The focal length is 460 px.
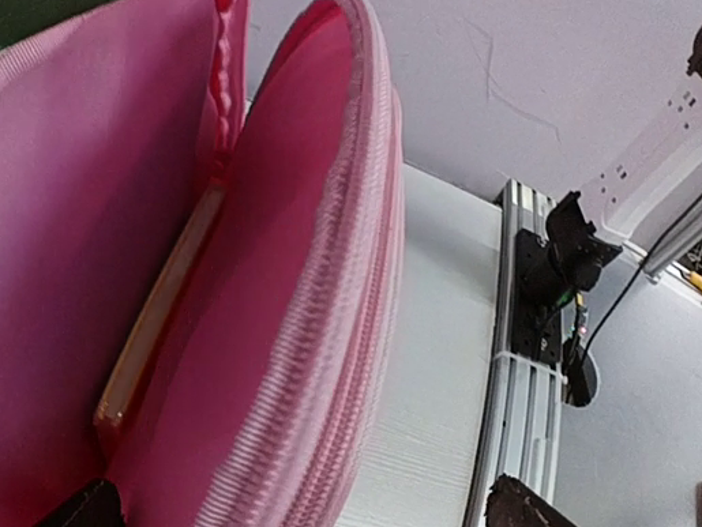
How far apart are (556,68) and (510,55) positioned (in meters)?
0.066

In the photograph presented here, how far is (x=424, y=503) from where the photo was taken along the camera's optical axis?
0.397 meters

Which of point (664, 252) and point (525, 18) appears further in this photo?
point (664, 252)

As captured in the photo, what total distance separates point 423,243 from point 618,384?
1.088ft

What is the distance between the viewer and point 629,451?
1.606 ft

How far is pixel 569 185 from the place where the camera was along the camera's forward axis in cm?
67.1

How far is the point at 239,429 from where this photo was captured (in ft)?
0.225

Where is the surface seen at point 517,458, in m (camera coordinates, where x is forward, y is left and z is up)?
(0.438, -0.178, -0.202)

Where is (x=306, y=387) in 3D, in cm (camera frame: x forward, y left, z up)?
(7.1, 0.7, -1.9)

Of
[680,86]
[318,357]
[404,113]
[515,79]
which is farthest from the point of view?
[404,113]

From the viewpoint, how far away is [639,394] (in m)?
0.548

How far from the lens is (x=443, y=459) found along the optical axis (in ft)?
1.403

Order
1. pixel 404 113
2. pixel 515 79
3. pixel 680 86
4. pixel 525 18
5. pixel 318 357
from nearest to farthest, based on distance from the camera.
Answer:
pixel 318 357 → pixel 680 86 → pixel 525 18 → pixel 515 79 → pixel 404 113

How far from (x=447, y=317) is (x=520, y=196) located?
10.45 inches

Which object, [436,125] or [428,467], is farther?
[436,125]

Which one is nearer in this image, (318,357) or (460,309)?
(318,357)

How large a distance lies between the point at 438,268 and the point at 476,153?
0.712 feet

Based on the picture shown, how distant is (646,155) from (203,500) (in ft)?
1.494

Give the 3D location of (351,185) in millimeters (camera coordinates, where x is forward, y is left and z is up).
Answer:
(85, 0, 14)

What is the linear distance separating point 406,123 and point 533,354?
369 millimetres

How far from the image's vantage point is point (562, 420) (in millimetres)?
484

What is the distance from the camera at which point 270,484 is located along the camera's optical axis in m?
0.066

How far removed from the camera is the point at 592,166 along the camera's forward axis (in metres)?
0.635
